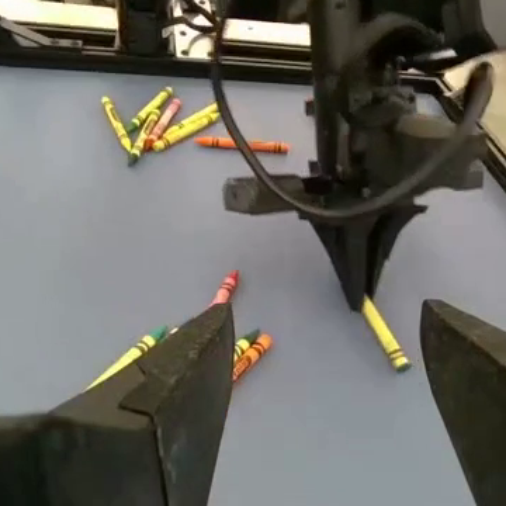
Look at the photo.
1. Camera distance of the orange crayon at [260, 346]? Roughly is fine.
0.29 metres
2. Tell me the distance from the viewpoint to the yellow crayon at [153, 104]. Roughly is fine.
0.46 metres
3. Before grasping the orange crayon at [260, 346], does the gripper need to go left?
yes
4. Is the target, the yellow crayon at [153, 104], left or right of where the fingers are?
left
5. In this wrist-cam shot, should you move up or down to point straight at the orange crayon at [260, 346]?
down
